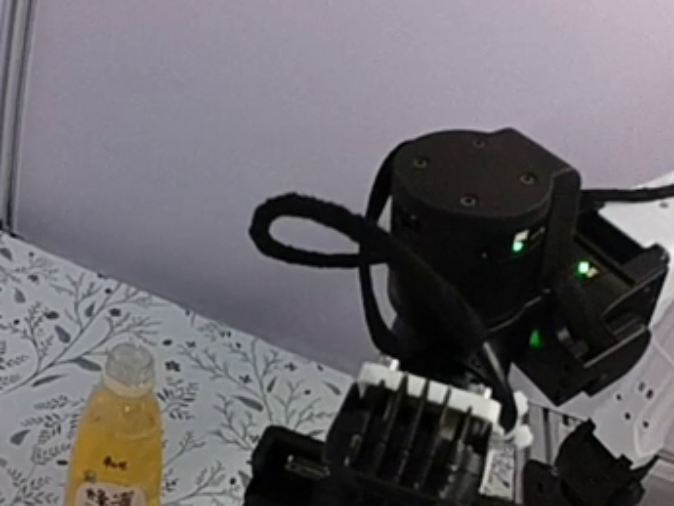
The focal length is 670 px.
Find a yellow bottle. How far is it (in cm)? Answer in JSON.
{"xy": [116, 465], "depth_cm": 37.7}
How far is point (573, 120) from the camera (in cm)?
64.2
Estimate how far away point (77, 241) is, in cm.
86.9
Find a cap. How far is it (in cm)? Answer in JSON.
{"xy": [127, 364], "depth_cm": 36.6}
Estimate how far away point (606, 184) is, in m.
0.659
